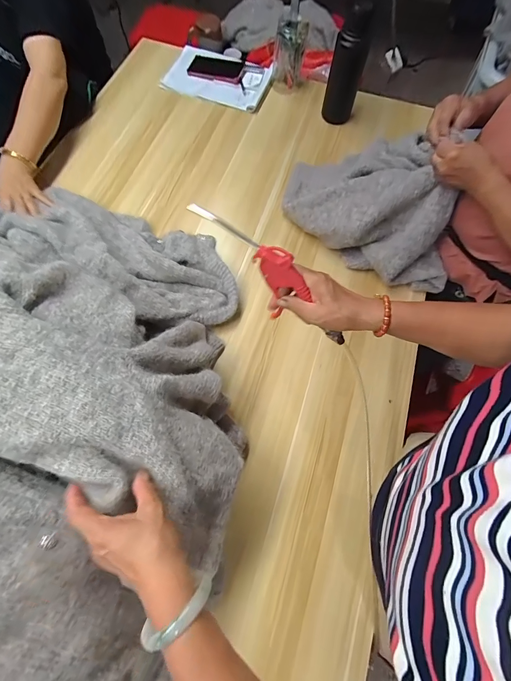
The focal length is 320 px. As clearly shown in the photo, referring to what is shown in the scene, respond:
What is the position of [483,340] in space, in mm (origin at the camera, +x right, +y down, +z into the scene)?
(269, 0, 382)

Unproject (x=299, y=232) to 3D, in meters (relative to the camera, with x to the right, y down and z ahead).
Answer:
(0.103, -0.256, 0.763)

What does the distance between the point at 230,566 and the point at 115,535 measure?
0.349 m

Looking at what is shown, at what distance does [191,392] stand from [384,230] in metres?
0.524

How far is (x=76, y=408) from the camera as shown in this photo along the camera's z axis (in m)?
0.351

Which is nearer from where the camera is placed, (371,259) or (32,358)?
(32,358)

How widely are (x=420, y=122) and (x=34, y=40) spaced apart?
3.409 feet

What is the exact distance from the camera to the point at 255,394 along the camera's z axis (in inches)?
25.75

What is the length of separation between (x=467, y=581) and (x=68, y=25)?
4.095ft

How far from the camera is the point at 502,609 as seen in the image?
0.579 feet

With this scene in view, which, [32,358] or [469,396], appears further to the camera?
[32,358]

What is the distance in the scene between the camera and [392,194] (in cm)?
63.4

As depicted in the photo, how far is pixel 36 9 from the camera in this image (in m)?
0.742

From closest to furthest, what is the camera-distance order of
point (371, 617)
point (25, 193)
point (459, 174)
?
point (371, 617) < point (459, 174) < point (25, 193)

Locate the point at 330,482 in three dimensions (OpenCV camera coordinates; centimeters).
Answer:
(14.0, 26.6, 60.5)

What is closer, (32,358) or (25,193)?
(32,358)

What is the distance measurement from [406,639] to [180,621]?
180 mm

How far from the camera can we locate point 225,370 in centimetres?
66.5

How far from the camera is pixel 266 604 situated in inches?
21.68

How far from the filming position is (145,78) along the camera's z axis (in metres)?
0.898

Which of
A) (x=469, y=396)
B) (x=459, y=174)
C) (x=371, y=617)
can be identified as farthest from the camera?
(x=459, y=174)

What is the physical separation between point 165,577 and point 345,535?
1.272 feet

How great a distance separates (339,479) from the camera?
1.978 ft
